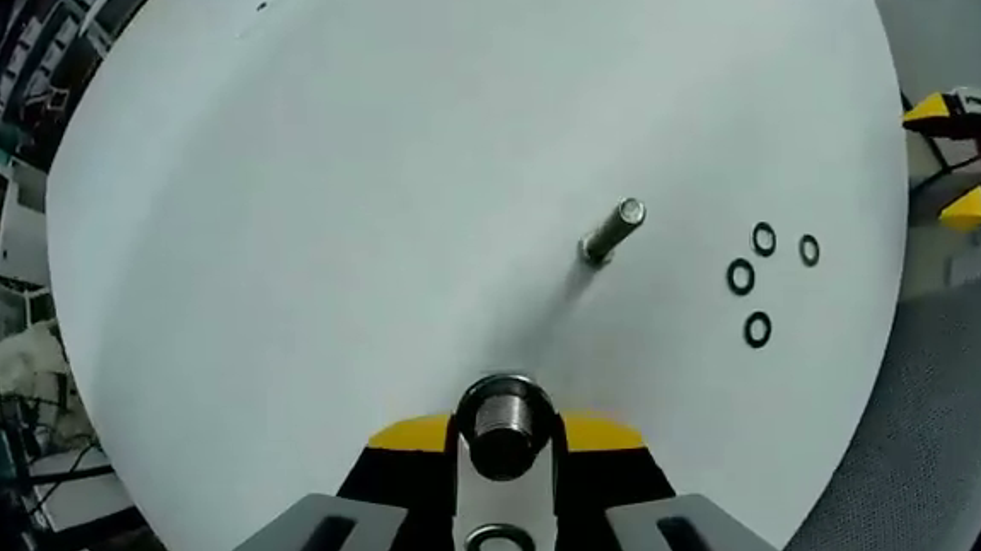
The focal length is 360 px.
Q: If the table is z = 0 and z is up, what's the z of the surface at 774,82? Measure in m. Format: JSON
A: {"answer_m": 0.000}
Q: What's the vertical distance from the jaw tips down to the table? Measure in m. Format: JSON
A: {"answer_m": 0.031}
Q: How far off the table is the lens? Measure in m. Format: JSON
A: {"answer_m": 0.162}
